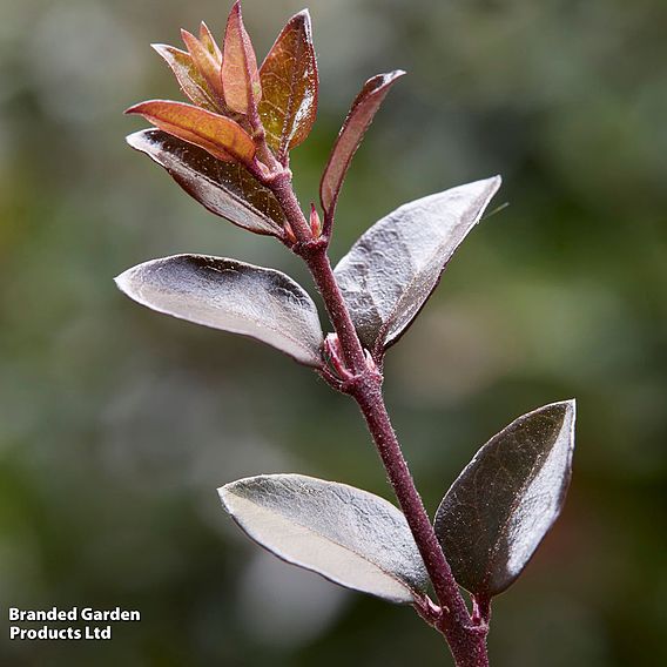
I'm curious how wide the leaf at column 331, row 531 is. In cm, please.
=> 1.3
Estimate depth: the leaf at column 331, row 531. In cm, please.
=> 21.7
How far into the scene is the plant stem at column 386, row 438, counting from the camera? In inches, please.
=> 8.2
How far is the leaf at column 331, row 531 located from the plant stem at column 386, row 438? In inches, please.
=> 0.7
